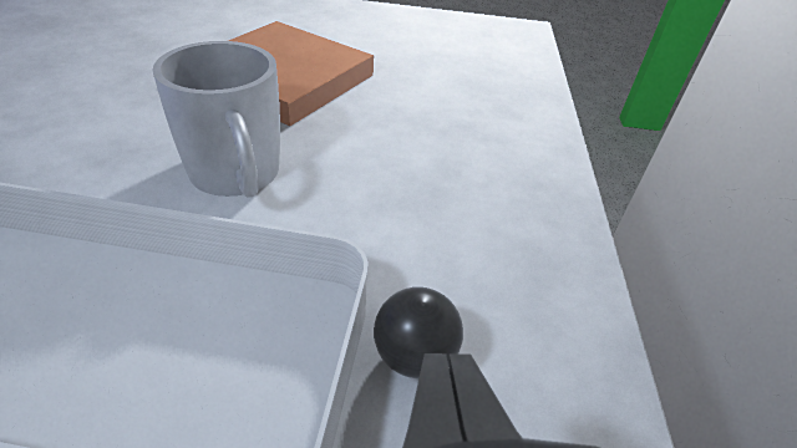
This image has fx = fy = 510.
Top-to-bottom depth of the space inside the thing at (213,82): 0.079 m
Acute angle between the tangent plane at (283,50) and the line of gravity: 90°
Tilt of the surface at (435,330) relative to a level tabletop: 36°
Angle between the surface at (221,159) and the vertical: 4°
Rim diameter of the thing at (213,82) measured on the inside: 0.071 m
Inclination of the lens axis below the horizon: 42°
